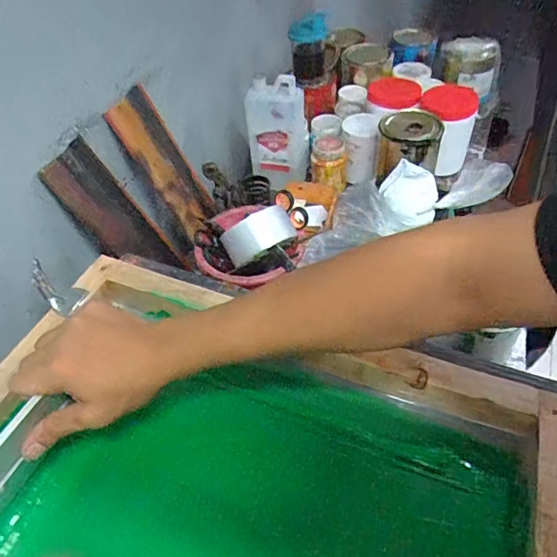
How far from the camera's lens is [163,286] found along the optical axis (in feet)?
1.716

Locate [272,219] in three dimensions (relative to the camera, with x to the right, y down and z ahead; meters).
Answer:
(-0.008, -0.077, 0.623)

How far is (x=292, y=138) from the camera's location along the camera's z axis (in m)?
0.858

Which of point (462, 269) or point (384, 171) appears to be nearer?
point (462, 269)

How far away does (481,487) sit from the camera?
15.70 inches

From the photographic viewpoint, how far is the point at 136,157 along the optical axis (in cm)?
69.9

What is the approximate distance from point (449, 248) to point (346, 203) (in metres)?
0.514

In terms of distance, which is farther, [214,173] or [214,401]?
[214,173]

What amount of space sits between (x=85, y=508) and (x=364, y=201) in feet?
1.932

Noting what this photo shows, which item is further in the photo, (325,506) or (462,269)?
(325,506)

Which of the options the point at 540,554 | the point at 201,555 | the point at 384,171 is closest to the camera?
the point at 540,554

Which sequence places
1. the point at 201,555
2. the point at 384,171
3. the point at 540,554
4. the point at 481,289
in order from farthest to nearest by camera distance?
1. the point at 384,171
2. the point at 201,555
3. the point at 540,554
4. the point at 481,289

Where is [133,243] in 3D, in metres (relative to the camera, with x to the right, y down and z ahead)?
(-0.202, -0.049, 0.667)

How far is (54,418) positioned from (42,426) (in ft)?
0.036

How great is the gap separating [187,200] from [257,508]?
0.505m

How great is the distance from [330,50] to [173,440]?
2.594ft

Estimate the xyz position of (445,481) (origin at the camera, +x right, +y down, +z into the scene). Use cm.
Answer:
(14.3, 17.3, 40.8)

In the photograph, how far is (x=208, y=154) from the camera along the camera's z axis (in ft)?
3.074

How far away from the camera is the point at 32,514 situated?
0.394 meters

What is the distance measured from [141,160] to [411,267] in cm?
52.4

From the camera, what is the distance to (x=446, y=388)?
43.1 centimetres

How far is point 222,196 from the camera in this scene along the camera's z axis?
742 millimetres

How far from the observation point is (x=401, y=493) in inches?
16.18
